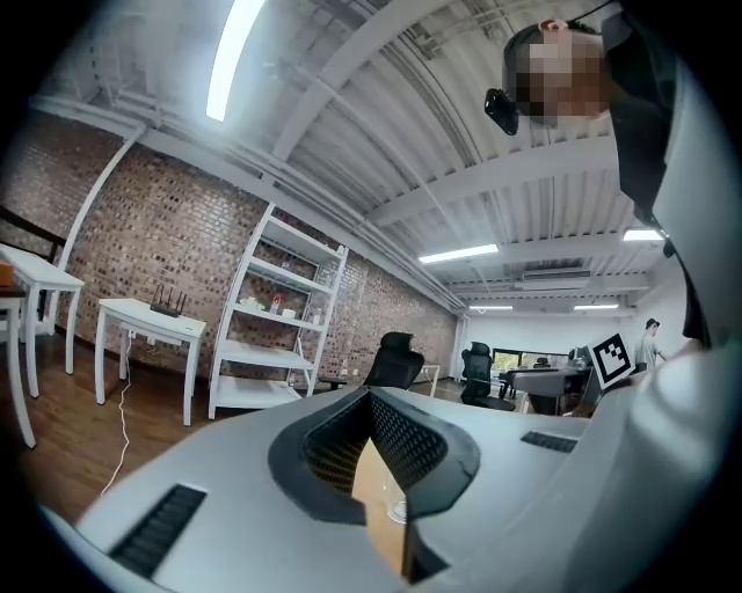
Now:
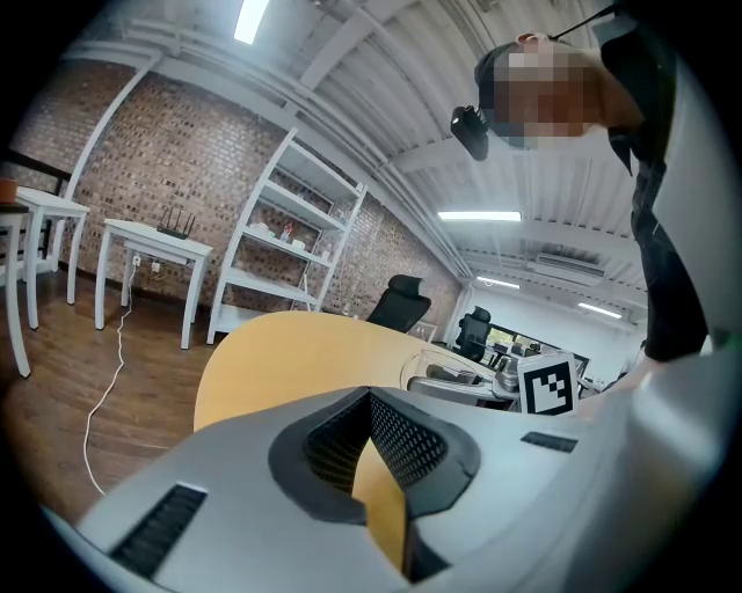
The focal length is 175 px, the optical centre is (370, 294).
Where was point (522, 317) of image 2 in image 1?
[522, 334]
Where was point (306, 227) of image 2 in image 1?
[295, 292]
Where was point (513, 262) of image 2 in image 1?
[500, 286]
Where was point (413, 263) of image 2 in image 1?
[404, 307]
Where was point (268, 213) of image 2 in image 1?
[257, 283]
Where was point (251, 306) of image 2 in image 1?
[248, 375]
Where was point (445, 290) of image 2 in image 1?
[441, 325]
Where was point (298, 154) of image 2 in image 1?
[278, 228]
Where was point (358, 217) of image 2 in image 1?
[344, 274]
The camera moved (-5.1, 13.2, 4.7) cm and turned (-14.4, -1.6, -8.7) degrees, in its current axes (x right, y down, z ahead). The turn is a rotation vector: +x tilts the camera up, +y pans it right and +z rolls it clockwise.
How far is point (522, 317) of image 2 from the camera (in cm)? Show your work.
In image 1: (522, 334)
Lens distortion: too large to triangulate
Estimated depth ≈ 424.6 cm
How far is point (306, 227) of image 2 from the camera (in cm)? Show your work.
In image 1: (295, 292)
Lens distortion: small
Corrected for the turn = (295, 292) rotated by (14.4, 1.6, 8.7) degrees = (302, 236)
Parallax in y = 236 - 227 = 9 px, too small to triangulate
Estimated depth ≈ 205.7 cm
